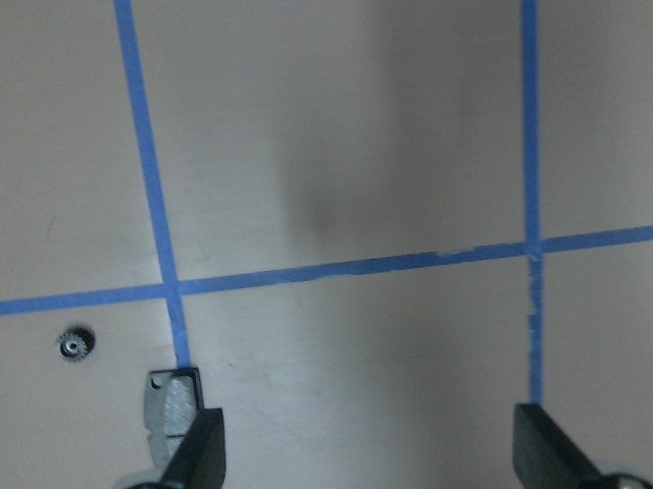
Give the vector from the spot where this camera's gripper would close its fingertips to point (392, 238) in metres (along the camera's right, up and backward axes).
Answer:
(0.029, 0.062, -0.151)

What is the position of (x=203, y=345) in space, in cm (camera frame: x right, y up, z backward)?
(-8.5, -6.7, -32.0)

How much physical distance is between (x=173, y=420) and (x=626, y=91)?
1.198 ft

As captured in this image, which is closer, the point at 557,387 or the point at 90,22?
the point at 90,22

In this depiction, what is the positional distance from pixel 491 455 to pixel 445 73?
267mm

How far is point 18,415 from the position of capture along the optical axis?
12.78 inches

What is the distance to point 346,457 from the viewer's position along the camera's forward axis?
338mm

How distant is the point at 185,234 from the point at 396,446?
209 mm

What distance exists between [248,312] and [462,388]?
15.8cm

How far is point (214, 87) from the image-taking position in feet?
0.952

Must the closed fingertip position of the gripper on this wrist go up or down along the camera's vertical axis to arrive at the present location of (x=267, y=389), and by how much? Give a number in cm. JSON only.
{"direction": "down", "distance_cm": 4.2}

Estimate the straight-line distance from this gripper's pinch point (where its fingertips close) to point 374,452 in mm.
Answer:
201

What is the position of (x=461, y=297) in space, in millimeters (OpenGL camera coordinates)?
(89, -35, -319)

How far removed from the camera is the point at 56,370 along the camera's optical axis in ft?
1.050

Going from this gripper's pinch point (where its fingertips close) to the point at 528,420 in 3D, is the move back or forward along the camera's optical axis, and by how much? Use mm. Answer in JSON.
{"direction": "back", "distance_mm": 26}

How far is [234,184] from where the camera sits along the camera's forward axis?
11.87 inches

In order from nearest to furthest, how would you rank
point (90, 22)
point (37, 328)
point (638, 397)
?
point (90, 22)
point (37, 328)
point (638, 397)

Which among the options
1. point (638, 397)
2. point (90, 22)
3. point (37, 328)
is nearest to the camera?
point (90, 22)

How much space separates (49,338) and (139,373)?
0.063 m

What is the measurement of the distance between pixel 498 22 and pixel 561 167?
9.9 centimetres

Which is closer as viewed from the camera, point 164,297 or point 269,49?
point 269,49

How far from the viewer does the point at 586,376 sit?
33.3cm

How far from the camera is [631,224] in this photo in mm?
314

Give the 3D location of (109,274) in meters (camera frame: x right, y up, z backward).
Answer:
(-0.144, -0.018, -0.309)

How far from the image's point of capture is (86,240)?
305 mm

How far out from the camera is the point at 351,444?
0.337m

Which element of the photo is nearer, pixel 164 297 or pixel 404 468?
pixel 164 297
